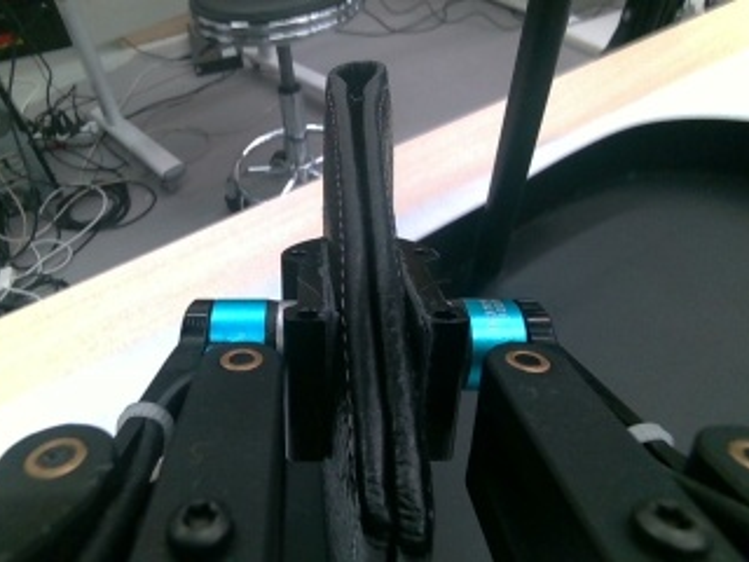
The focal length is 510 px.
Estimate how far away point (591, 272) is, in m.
0.211
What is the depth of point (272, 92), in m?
1.683
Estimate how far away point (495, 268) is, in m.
0.209
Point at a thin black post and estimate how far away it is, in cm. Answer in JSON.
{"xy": [544, 29], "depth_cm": 14.5}
